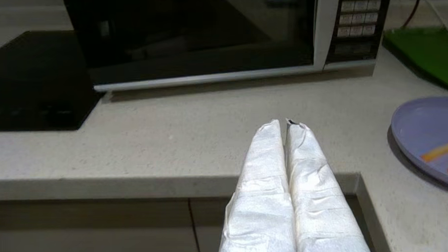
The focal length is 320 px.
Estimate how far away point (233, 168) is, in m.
0.406
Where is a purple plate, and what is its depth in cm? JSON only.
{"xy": [434, 120], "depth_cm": 46.4}
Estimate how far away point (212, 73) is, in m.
0.526
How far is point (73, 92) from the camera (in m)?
0.543
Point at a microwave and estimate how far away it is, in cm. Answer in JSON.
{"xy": [177, 28], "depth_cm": 47.0}
